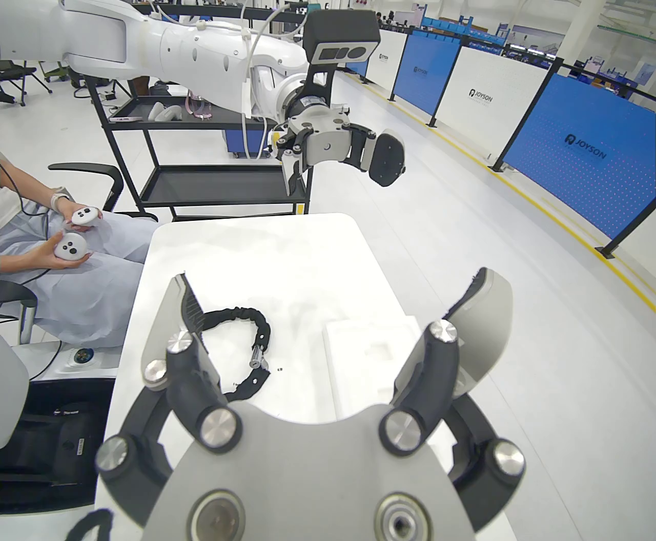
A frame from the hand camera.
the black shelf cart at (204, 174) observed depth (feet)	4.3
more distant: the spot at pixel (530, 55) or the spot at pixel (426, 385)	spot at pixel (530, 55)
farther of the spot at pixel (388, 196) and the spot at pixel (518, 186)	spot at pixel (518, 186)
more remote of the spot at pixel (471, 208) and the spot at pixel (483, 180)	spot at pixel (483, 180)
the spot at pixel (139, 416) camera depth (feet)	0.2
